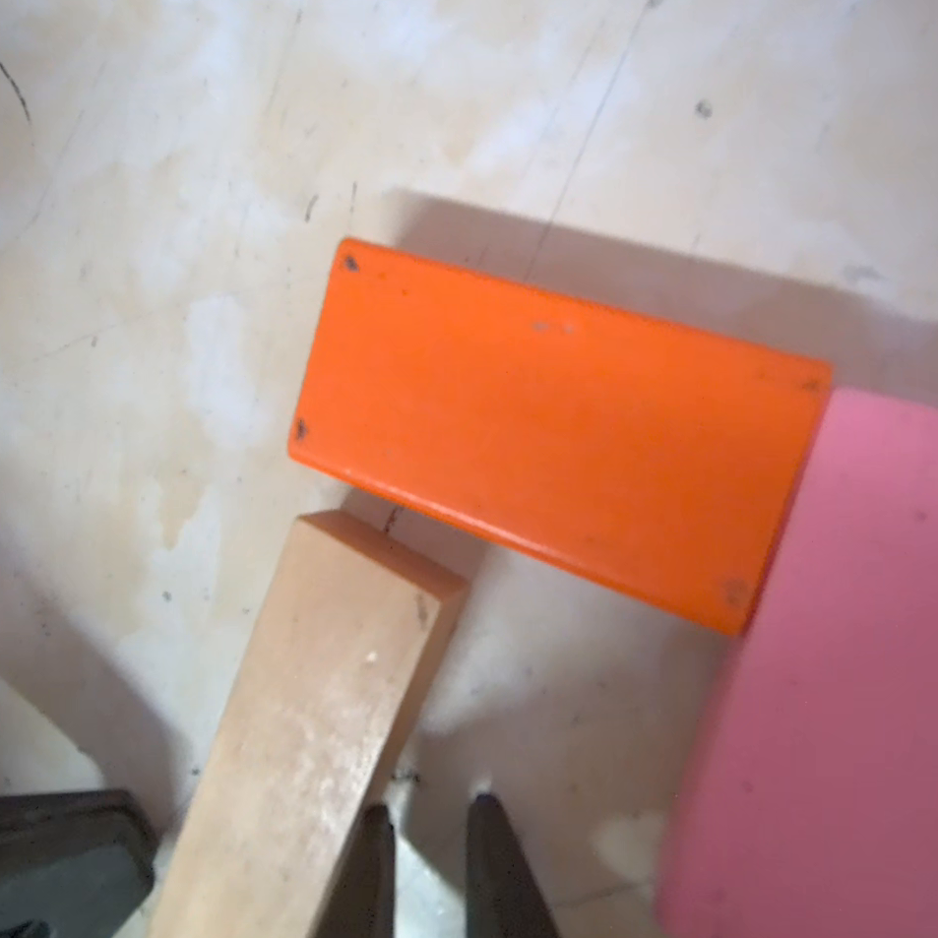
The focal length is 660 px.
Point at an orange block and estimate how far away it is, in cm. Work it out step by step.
Location: (599, 433)
Opposite edges: (313, 343), (788, 502)
Apparent span = √((788 − 313)² + (502 − 343)²) = 501 px
Actual span ≈ 5.8 cm
Distance from the camera = focal length × actual span / apparent span = 660 × 5.8 / 501 = 7.6 cm
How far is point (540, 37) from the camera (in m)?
0.091
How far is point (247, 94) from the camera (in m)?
0.108
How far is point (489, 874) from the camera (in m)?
0.079
